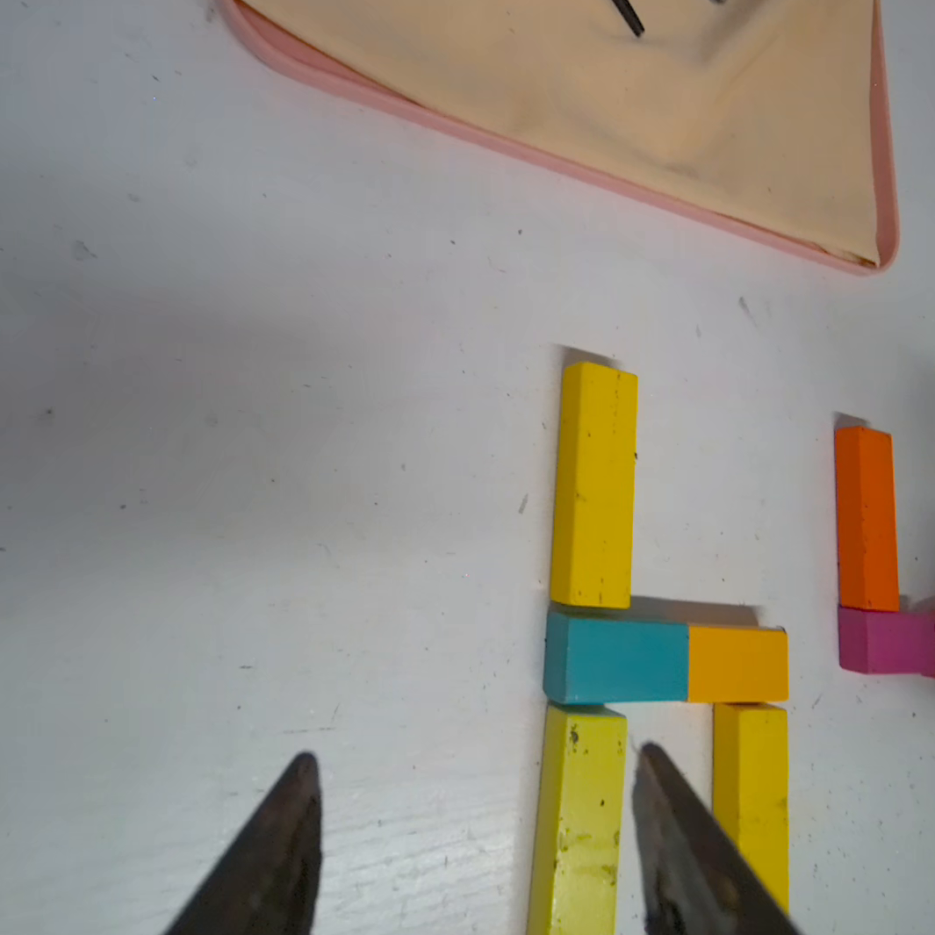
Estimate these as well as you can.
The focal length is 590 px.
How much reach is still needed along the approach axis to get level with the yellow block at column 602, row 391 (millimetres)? 160
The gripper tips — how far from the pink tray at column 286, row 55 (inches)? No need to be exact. 9
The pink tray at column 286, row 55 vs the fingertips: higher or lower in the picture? higher
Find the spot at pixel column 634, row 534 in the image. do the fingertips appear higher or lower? lower
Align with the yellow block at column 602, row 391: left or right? right
